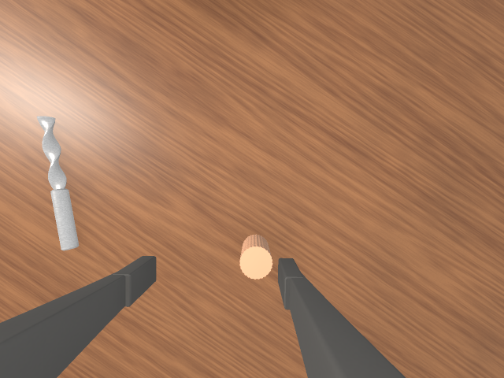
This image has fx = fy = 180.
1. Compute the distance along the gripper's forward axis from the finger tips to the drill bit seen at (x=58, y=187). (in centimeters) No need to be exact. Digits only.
1
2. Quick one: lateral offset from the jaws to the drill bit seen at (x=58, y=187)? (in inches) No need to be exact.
4 left
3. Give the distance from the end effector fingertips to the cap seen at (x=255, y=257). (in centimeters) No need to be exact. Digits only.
3
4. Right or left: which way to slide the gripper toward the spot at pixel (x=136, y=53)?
left
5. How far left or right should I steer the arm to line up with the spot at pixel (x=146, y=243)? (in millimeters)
53 left
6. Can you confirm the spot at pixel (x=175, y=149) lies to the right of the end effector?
no
